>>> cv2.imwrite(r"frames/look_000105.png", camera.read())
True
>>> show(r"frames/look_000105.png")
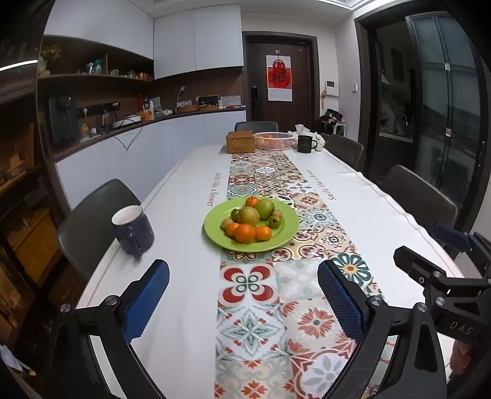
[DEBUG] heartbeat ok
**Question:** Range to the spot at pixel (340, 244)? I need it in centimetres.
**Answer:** Somewhere near 37.1cm.

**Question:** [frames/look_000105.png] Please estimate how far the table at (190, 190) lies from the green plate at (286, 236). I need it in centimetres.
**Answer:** The distance is about 40.0cm.

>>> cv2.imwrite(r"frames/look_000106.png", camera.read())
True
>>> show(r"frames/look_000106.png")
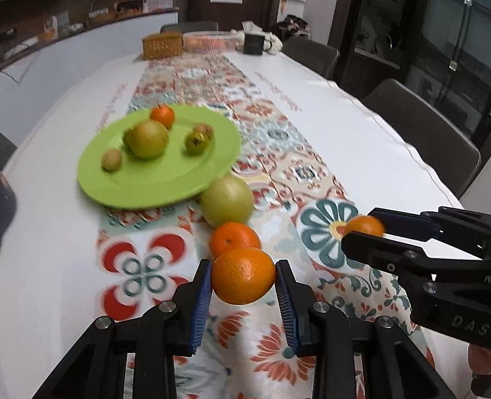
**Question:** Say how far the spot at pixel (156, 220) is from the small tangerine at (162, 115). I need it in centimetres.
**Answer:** Estimated: 16.5cm.

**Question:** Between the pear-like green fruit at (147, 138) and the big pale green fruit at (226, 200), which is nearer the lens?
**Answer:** That's the big pale green fruit.

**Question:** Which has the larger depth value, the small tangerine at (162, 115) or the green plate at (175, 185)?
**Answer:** The small tangerine is the more distant one.

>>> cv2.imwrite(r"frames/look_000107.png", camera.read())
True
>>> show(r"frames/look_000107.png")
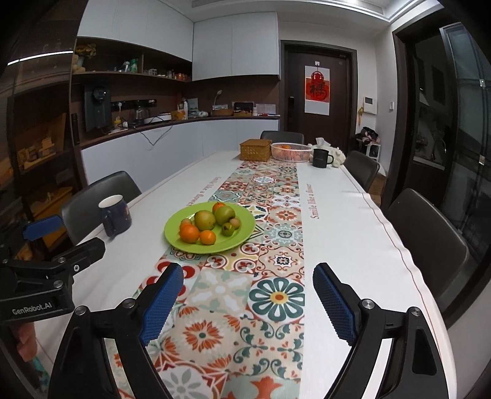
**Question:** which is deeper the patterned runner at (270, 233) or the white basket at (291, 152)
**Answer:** The white basket lies farther out.

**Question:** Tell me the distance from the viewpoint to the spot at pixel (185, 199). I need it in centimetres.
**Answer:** 61.4cm, roughly.

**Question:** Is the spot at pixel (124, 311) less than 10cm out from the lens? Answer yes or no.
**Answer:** yes

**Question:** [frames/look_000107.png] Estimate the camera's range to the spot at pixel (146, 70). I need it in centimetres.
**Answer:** Somewhere near 133.7cm.

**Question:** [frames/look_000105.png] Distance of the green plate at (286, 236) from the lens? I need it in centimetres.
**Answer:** The green plate at (286, 236) sits about 38.4cm away.

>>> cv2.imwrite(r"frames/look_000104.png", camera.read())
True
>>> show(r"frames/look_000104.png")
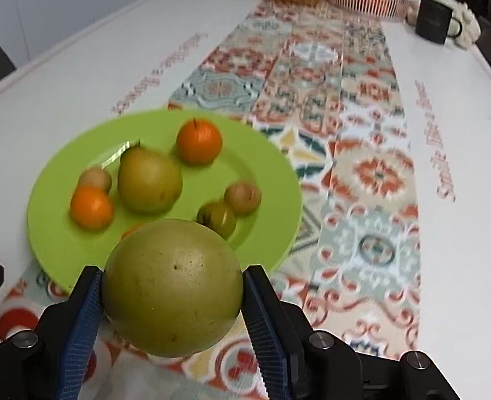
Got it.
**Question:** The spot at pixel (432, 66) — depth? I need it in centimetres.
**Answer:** Looks like 56.2cm.

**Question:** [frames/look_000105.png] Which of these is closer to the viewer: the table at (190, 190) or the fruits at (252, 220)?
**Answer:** Going with the fruits.

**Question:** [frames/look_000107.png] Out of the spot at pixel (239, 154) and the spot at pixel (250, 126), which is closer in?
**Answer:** The spot at pixel (239, 154) is closer.

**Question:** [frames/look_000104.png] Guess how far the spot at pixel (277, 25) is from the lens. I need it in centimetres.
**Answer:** The camera is 60.8cm from the spot at pixel (277, 25).

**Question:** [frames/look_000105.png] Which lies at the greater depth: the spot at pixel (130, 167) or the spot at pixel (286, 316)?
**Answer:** The spot at pixel (130, 167) is further away.

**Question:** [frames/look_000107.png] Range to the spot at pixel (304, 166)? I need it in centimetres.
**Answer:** It's 97.5cm away.

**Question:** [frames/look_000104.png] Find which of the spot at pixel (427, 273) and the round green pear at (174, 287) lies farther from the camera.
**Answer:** The more distant is the spot at pixel (427, 273).

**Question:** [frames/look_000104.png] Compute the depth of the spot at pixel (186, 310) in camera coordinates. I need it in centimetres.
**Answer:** Approximately 9.7cm.

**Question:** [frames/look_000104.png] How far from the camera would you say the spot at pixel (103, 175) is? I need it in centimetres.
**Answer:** Depth: 26.0cm.

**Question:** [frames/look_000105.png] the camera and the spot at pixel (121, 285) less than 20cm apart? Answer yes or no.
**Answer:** no

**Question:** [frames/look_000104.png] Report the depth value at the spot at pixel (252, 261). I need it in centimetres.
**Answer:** Around 23.1cm.

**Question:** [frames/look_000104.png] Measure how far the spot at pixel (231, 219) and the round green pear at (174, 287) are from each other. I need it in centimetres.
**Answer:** Close to 14.5cm.

